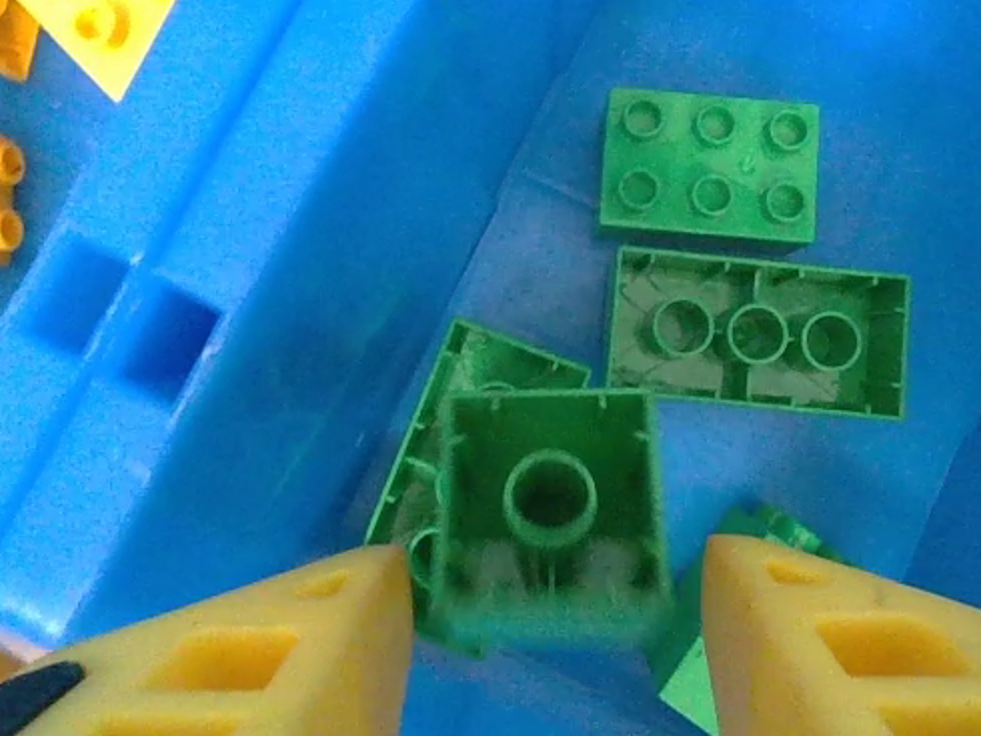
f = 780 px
If a card slides sideways across the lens and the green brick at (703, 327) is still visible after the green lego at (481, 361) is hidden, which side did the card come from, right or left?
A: left B: right
A
Loading items starting from the right side of the image, is the green brick at (703, 327) loaded after or before the green lego at (481, 361)?
A: before B: after
A
